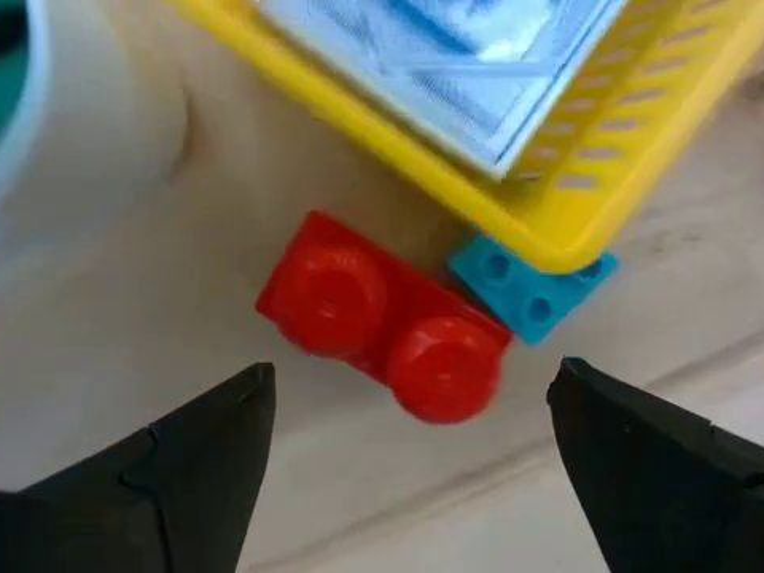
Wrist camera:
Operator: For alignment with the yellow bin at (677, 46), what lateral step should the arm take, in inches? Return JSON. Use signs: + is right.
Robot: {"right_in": 2.0}
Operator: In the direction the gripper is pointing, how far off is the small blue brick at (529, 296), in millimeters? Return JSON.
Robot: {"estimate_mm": 27}
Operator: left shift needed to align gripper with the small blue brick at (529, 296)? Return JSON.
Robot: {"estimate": false}
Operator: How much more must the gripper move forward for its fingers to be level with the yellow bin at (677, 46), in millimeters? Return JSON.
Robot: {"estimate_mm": 14}
